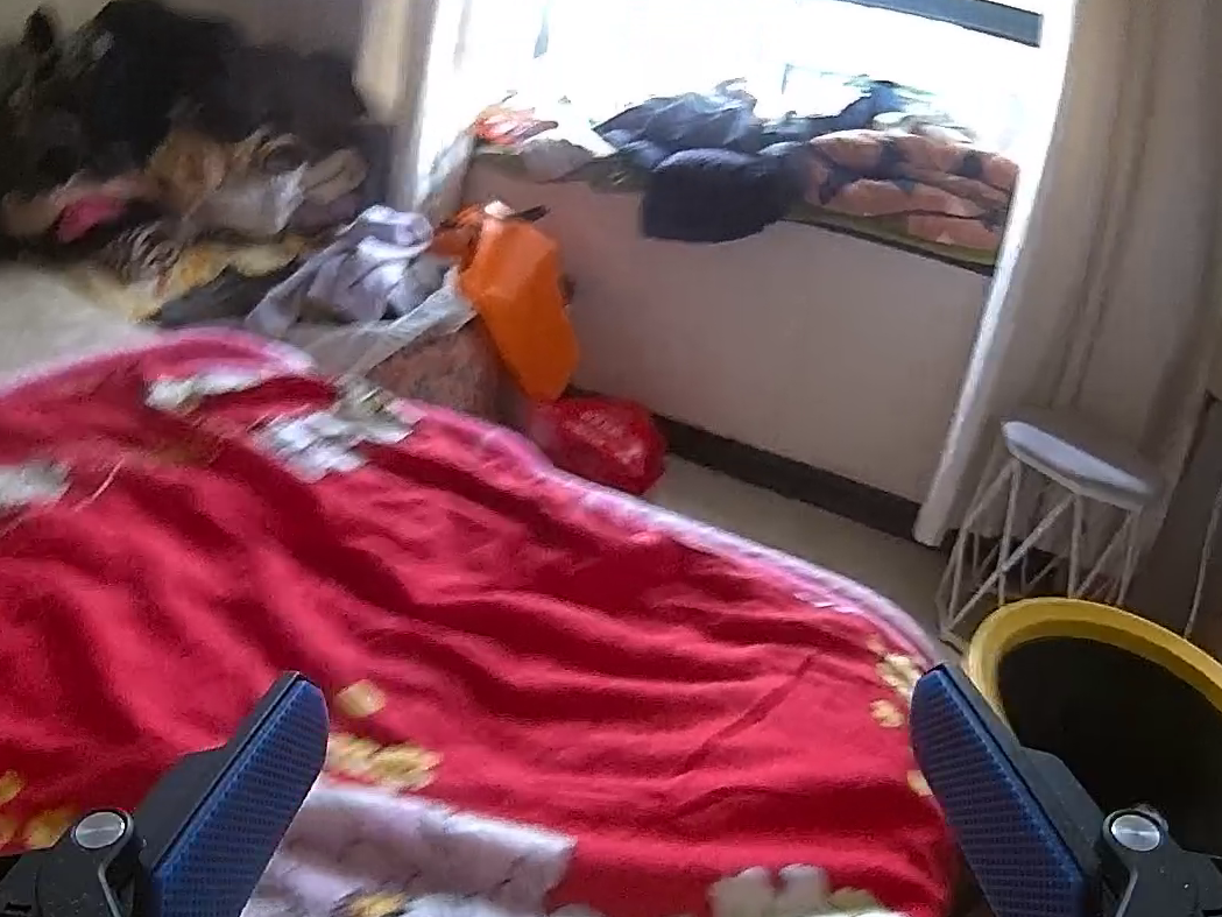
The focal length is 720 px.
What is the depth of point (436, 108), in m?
1.661
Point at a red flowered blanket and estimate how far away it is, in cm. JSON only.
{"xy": [378, 632], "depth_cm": 34.8}
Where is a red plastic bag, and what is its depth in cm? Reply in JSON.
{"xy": [599, 439], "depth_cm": 159.9}
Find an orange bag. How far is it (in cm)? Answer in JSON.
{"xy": [523, 305], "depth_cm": 154.9}
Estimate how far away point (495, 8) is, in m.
1.668
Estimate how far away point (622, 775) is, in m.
0.295
